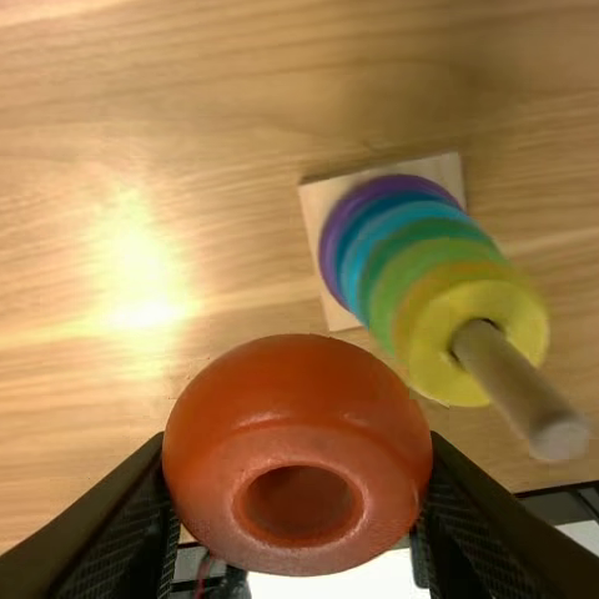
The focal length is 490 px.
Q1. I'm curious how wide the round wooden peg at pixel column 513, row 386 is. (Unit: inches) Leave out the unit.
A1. 0.5

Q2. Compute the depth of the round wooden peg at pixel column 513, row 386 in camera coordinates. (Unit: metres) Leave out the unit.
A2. 0.118

